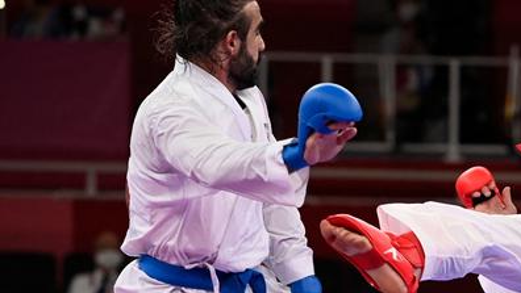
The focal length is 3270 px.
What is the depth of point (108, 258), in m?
19.309
